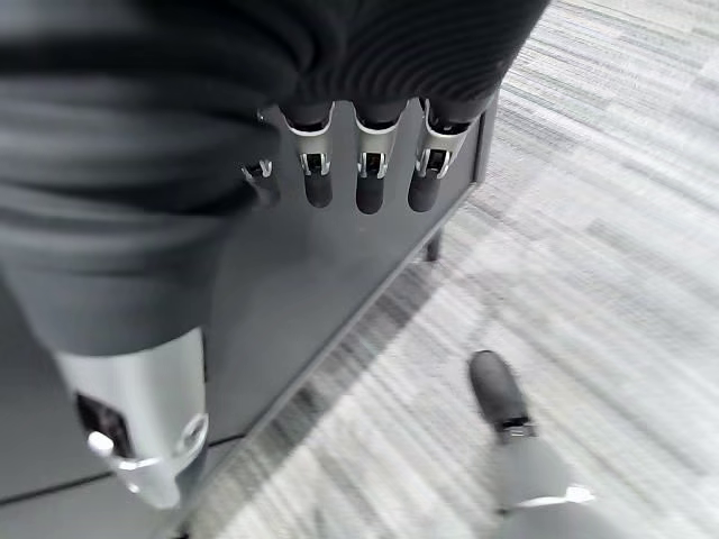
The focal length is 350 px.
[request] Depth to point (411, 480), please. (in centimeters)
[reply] approx. 53.7 cm
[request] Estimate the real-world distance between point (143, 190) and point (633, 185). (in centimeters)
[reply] approx. 74.1 cm
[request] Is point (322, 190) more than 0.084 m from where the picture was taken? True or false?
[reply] true
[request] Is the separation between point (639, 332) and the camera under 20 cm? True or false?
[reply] false
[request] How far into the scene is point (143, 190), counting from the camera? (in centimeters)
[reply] approx. 5.2 cm
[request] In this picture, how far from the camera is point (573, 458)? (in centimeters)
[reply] approx. 49.2 cm
